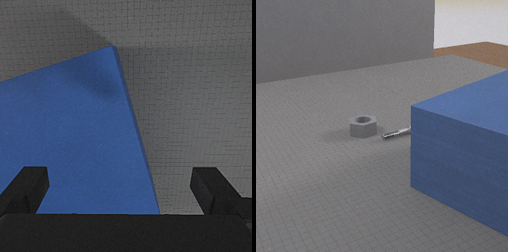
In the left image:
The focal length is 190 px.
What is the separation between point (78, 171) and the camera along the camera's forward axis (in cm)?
22.9

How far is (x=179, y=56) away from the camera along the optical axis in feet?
0.887

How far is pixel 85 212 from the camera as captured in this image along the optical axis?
0.834 ft

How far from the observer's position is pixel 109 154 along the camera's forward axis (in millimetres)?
220

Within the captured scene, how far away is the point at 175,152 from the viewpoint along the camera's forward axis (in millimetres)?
328

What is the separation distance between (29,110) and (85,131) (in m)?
0.064

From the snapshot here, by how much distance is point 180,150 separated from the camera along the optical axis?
0.327m

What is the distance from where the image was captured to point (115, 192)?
241 mm

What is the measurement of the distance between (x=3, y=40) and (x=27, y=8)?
0.057 metres

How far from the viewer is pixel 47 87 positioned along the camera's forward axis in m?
0.191

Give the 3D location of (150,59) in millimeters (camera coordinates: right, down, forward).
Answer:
(35, -95, 271)

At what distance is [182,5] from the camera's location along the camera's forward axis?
247 millimetres

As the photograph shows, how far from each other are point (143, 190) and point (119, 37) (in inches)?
8.21

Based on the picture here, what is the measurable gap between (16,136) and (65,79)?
0.092 meters

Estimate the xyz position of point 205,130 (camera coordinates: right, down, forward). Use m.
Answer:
(0.130, 0.007, 0.313)

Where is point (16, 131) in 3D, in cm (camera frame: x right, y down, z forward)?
(-12.6, 0.6, 20.9)
